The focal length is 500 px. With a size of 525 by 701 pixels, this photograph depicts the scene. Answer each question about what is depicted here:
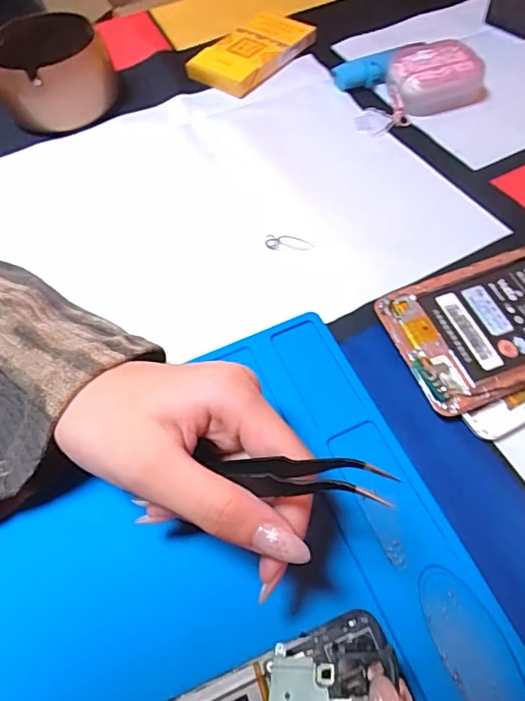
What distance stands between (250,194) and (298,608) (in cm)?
28.6

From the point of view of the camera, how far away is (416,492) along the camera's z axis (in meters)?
0.221

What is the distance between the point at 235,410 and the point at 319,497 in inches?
2.60

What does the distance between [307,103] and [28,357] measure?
289 millimetres

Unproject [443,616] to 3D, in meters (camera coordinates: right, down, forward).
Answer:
(0.070, 0.102, 0.197)

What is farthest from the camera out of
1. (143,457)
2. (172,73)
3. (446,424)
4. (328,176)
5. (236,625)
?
(172,73)

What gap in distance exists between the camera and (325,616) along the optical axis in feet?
0.654

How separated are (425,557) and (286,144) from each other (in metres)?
0.288

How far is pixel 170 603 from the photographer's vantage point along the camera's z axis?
0.692 ft

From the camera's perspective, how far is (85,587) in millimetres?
219

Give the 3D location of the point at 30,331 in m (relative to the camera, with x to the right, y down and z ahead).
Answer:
(-0.099, -0.008, 0.219)

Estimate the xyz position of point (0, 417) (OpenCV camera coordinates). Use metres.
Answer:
(-0.119, 0.030, 0.235)

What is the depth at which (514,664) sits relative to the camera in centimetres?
18.7

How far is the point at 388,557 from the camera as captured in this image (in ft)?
0.690

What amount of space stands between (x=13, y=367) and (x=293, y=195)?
24.2cm

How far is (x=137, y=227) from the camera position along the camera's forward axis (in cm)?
41.9

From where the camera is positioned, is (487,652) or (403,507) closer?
(487,652)

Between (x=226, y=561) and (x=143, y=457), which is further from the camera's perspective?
(x=226, y=561)

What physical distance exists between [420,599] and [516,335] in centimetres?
13.2

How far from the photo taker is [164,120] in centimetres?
38.4

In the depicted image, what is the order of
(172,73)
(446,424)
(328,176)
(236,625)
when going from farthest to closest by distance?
(172,73) → (328,176) → (446,424) → (236,625)

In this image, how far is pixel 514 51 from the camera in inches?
15.85

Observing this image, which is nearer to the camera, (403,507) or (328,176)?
(403,507)
